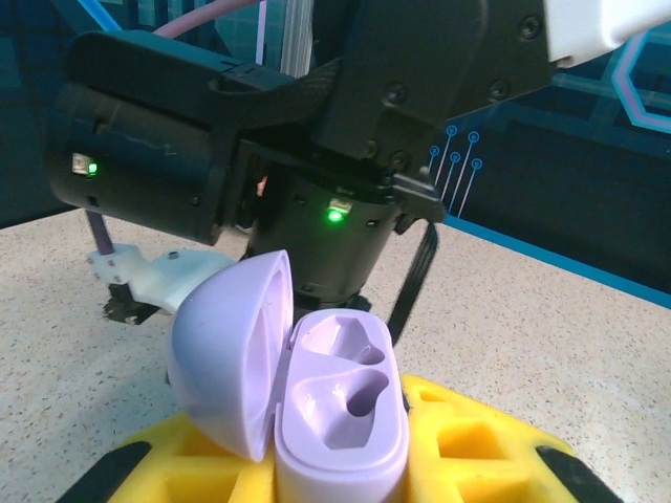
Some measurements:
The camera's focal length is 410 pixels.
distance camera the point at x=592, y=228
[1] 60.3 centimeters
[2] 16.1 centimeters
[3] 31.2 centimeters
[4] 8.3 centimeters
[1] 60.3 centimeters
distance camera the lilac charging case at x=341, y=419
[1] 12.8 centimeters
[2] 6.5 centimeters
[2] 6.5 centimeters
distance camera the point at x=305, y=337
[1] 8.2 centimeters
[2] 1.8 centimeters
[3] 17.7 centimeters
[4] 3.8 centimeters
[1] 8.2 centimeters
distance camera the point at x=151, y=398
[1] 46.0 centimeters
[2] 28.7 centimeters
[2] 28.7 centimeters
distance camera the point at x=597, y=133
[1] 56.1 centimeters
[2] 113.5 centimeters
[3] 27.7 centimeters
[1] 56.1 centimeters
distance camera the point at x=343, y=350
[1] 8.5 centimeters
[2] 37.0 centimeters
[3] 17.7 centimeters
[1] 8.5 centimeters
